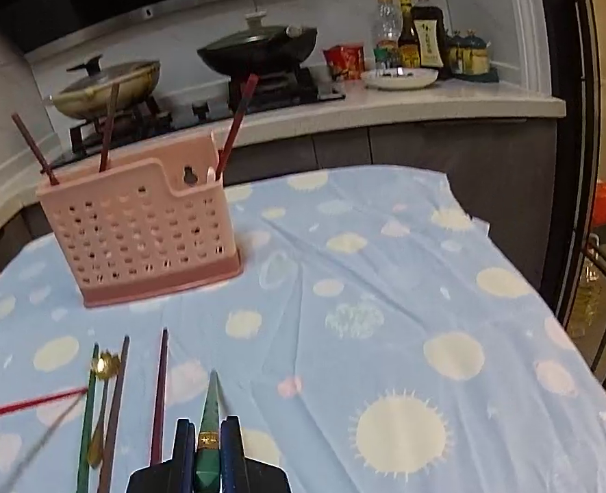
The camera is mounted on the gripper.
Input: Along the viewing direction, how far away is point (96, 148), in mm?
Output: The range from the camera to point (96, 148) is 973mm.
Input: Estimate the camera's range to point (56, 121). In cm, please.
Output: From the viewpoint of this photo, point (56, 121) is 128.4cm away.
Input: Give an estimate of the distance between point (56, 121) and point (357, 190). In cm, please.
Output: Point (56, 121) and point (357, 190) sit about 121.2cm from each other.
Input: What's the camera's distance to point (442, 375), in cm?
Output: The camera sees point (442, 375) at a depth of 29.2cm.
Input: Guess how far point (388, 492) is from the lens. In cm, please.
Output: Measured from the camera, point (388, 492) is 21.4cm away.
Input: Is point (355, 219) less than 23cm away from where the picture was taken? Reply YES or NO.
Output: NO
